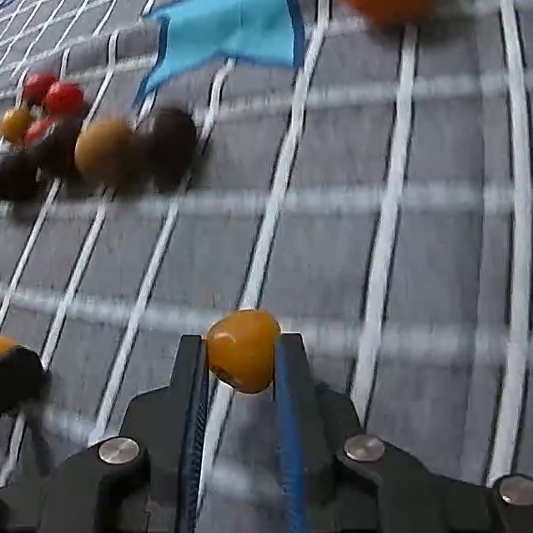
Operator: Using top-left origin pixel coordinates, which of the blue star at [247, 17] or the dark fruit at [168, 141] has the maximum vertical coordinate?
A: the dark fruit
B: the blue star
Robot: A
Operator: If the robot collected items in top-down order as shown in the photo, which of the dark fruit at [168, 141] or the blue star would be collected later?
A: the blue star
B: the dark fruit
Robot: B
